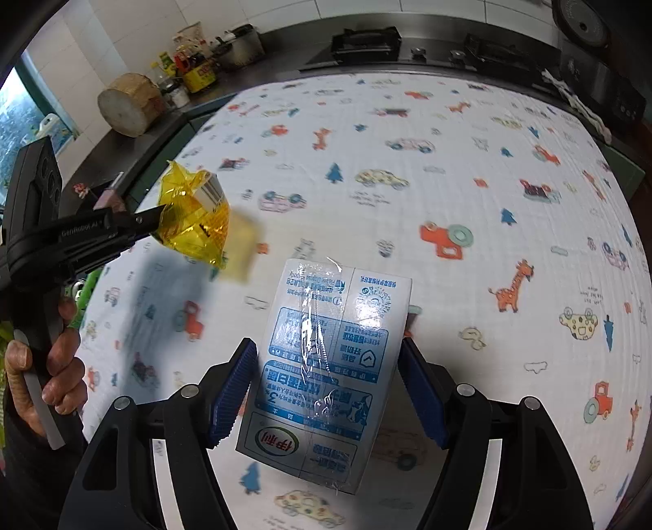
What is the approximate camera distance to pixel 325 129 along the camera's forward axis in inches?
11.52

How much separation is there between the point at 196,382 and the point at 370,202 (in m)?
0.220

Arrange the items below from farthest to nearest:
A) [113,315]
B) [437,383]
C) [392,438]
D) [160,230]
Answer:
[113,315], [160,230], [392,438], [437,383]

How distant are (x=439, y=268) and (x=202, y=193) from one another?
18.1cm

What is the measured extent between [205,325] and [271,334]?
0.125m

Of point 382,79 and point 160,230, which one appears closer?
point 160,230

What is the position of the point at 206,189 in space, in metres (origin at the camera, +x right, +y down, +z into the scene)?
(-0.084, -0.062, 0.156)

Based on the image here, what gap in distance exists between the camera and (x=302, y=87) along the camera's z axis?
1.314 ft

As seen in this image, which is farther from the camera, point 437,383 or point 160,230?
point 160,230

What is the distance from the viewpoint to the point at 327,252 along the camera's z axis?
20.5cm

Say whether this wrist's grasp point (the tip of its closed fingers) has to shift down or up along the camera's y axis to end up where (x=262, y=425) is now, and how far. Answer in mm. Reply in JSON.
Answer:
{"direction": "down", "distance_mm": 28}

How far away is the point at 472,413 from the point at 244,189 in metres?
0.293

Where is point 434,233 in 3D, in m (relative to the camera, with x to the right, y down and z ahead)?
(0.088, -0.035, 0.188)

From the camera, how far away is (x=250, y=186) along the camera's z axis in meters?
0.271

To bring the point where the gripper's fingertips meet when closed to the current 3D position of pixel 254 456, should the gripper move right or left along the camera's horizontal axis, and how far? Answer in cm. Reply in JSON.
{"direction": "left", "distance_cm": 3.3}

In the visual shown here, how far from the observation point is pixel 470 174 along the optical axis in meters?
0.206

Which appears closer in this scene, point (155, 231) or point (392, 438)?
point (392, 438)

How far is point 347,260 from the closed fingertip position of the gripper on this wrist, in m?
0.086

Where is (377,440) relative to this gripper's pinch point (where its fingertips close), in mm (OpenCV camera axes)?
(32, 68, 5)

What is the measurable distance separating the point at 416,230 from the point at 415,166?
0.272ft

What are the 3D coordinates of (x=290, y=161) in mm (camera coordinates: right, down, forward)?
(-41, -138, 274)

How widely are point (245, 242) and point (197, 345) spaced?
10.7 cm

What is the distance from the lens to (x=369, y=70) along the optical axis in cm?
39.6

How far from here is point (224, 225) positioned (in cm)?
17.5

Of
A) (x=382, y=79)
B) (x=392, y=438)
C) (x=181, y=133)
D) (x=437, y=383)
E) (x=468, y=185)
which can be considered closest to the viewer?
(x=437, y=383)

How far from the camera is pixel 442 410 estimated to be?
0.206ft

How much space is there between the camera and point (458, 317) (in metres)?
0.156
